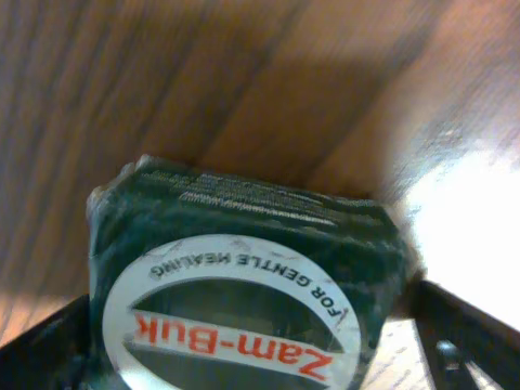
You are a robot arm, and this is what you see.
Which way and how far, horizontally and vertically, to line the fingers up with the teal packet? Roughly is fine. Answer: 0 cm right, 3 cm up.
